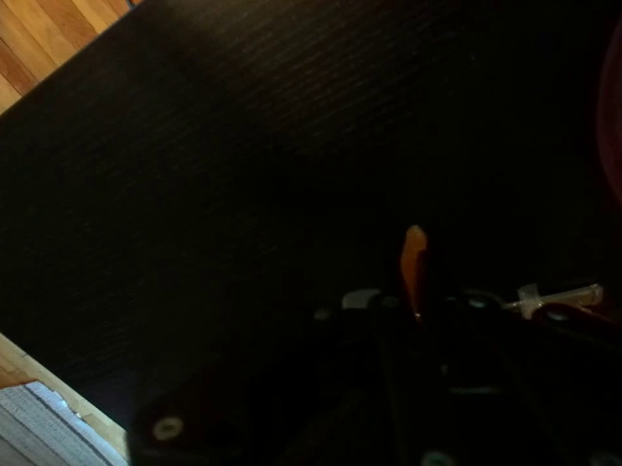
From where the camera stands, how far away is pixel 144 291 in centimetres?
31.3

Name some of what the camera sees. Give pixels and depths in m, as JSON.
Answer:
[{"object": "black table", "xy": [158, 162], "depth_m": 0.257}]

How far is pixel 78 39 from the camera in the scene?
1045 millimetres

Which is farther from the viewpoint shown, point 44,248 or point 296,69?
point 44,248

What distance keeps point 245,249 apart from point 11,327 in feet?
0.669

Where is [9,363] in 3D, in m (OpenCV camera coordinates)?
(-1.062, 0.460, 1.685)

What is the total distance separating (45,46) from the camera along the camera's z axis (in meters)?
1.069

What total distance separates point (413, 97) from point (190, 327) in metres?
0.211

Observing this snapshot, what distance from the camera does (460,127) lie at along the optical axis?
0.224m

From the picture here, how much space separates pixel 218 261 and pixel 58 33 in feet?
3.312

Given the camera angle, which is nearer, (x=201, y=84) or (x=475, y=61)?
(x=475, y=61)

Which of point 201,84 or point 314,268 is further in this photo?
point 314,268

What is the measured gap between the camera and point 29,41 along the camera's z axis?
1067 mm

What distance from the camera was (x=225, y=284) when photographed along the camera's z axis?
29.9 cm

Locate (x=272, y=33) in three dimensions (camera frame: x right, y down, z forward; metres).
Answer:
(-0.017, -0.088, 0.212)

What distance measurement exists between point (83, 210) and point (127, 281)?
55mm

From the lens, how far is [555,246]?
0.826ft

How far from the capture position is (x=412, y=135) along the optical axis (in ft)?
0.751
